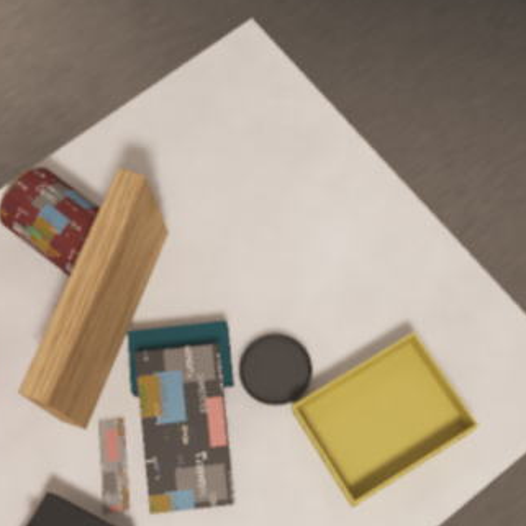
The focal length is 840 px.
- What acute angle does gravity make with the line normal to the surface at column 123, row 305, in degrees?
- 90°
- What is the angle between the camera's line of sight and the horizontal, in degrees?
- 68°
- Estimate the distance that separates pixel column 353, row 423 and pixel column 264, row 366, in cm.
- 10.5 centimeters
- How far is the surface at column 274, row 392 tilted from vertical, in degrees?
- 89°
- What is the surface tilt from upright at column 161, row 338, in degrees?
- 90°
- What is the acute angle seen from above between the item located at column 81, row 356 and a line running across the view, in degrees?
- 70°
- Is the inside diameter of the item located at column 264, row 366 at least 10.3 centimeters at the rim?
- no
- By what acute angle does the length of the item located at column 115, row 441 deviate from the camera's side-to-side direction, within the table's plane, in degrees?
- 84°
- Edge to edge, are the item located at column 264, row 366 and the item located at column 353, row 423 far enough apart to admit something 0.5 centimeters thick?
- yes
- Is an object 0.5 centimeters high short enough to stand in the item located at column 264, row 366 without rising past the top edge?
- yes
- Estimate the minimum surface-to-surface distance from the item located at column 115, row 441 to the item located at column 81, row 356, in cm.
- 0.8 centimeters
